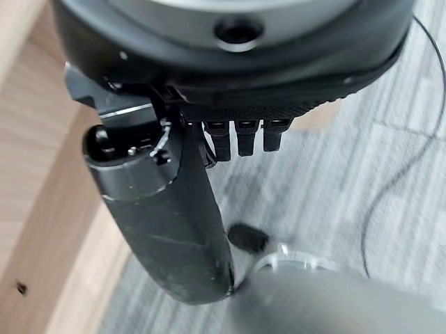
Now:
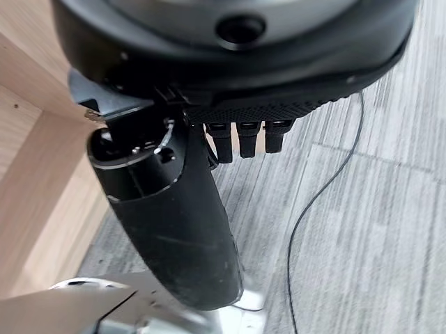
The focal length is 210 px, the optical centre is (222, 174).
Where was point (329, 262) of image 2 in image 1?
[390, 250]
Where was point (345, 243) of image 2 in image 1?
[408, 231]
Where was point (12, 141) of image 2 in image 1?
[62, 120]
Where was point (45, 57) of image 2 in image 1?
hidden
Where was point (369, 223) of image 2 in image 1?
[436, 211]
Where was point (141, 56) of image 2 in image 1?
on the gripper
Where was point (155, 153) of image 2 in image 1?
moved
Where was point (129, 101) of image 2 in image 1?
on the gripper
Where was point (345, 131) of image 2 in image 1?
[412, 108]
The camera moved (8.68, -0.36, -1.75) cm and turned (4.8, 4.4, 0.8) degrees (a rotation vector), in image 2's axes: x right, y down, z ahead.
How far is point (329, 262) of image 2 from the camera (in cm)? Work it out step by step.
In image 1: (390, 250)
Lens distortion: small
Without the rotation = (390, 250) rotated by (-4.8, -4.4, -0.8) degrees = (371, 263)
Parallax in x = 371 - 329 = 42 px
Pixels from centre = 371 - 222 = 149 px
Depth = (focal length * move right - pixels from centre * move ahead) / parallax = (210 * 8.68 - 149 * (-1.75)) / 42 = (1822.8 - (-260.75)) / 42 = 2083.55 / 42 = 49.6 cm
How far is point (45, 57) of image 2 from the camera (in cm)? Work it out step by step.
In image 1: hidden, so can't triangulate
Estimated depth ~ 34.1 cm
